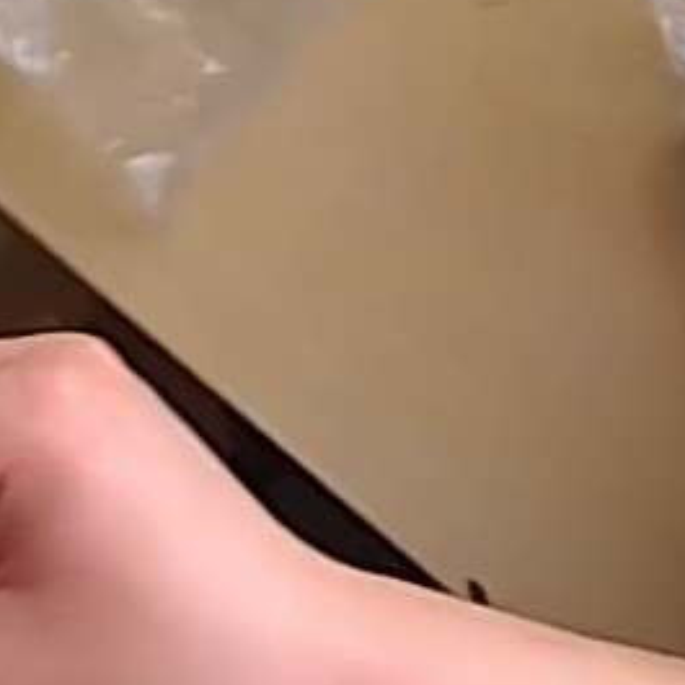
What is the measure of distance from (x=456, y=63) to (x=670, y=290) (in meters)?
0.139

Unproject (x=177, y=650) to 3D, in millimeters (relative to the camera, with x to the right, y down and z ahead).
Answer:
(-33, 61, 341)

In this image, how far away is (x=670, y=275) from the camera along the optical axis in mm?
724

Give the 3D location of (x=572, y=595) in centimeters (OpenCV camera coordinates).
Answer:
(10.6, 11.6, 77.0)

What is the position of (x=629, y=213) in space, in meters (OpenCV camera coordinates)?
(0.128, -0.057, 0.726)

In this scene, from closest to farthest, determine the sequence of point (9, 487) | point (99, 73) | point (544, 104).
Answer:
1. point (9, 487)
2. point (99, 73)
3. point (544, 104)

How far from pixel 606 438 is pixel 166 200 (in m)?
0.238

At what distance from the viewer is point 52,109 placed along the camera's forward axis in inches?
25.62

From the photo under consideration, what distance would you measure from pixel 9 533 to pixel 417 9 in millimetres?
440

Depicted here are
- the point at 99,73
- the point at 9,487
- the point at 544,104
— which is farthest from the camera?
the point at 544,104

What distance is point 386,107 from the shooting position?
2.459ft

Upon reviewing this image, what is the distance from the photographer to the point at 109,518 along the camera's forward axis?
0.337m

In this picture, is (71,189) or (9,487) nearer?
(9,487)

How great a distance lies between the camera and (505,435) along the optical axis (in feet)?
2.548

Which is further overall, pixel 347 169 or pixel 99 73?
pixel 347 169

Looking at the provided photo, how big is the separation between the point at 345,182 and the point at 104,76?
0.502 ft

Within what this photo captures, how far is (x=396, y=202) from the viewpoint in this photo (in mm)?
766

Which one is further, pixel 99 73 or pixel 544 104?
pixel 544 104

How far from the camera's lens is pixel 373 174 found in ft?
2.508

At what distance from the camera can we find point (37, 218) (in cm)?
66.6

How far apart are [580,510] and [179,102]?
0.271 m

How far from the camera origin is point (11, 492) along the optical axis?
33.4 cm
